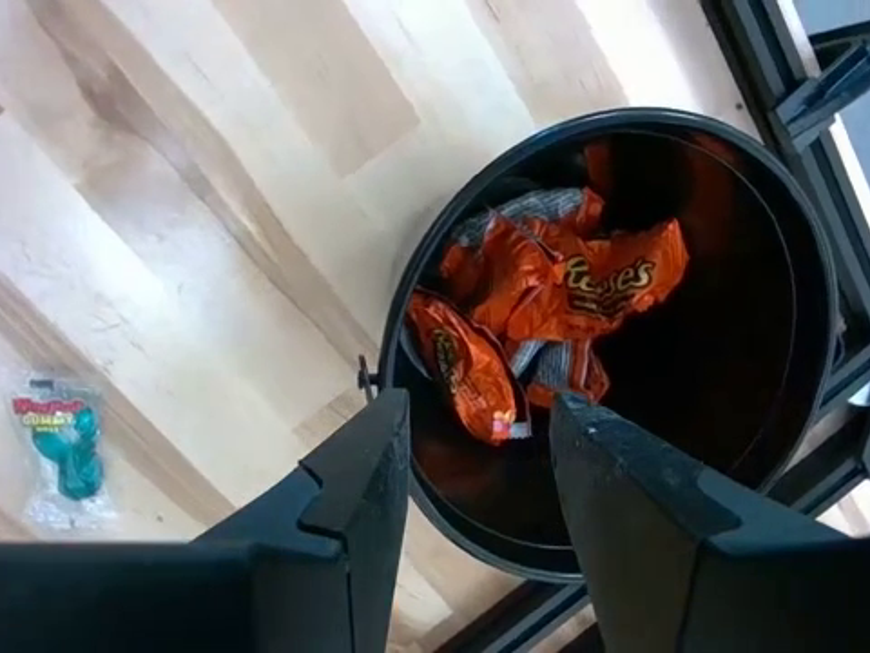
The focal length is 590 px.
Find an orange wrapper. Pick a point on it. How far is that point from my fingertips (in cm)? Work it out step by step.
Where the fingertips would meet: at (495, 423), depth: about 10.9 cm
Orange wrapper: at (461, 350), depth: about 23.7 cm
Ahead = object depth - fingertip depth = 23.7 - 10.9 = 12.8 cm
Right of the fingertips: about -0.1 cm
Down from the fingertips: about -0.7 cm
Total distance = sqrt(ahead^2 + right^2 + down^2) = sqrt(12.8^2 + (-0.1)^2 + (-0.7)^2) = 12.8 cm
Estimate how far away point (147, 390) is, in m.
0.257
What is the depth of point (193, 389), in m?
0.261
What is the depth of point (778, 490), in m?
0.337
